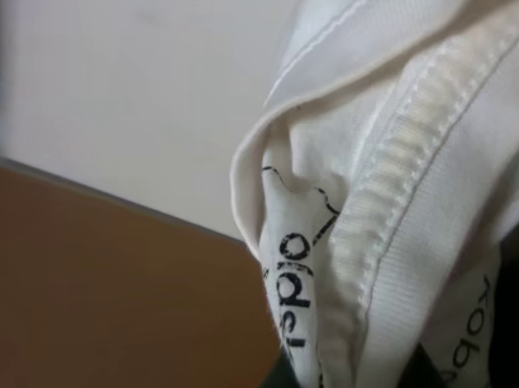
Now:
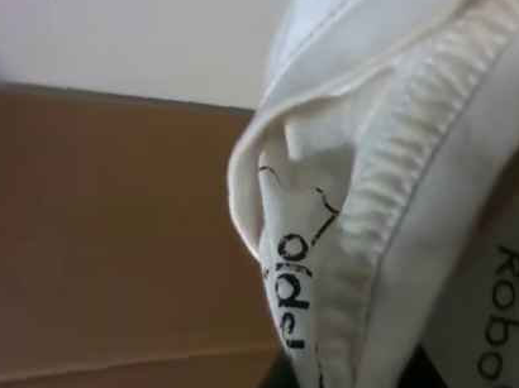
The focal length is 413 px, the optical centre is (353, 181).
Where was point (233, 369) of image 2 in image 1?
out of view
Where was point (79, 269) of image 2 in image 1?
[10, 349]
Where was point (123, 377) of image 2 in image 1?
out of view
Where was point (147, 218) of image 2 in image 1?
[96, 311]
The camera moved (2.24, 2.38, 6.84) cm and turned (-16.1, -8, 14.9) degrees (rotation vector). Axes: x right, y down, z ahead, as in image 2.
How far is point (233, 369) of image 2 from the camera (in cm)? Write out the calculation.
In image 1: out of view, so can't triangulate
Estimated depth ≈ 34.6 cm
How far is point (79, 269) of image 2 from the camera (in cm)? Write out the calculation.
In image 1: (10, 349)
Lens distortion: too large to triangulate
Estimated depth ≈ 31.1 cm
